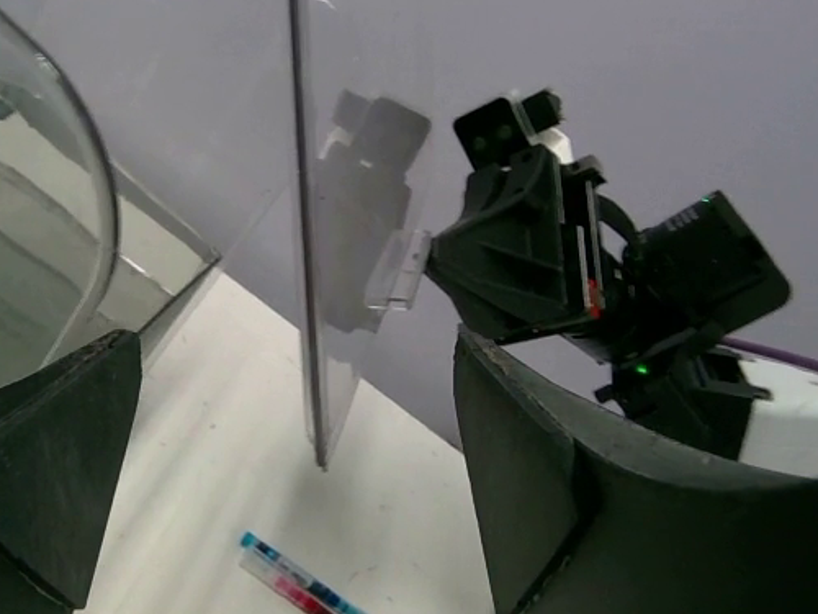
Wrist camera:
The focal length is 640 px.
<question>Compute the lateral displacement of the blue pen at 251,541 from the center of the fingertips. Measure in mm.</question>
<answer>43 mm to the left.</answer>
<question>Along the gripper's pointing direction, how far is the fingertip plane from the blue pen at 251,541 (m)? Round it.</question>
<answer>0.06 m.</answer>
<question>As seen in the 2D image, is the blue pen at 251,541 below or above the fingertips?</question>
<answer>Below.</answer>
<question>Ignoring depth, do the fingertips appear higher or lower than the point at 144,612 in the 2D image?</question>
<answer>Higher.</answer>
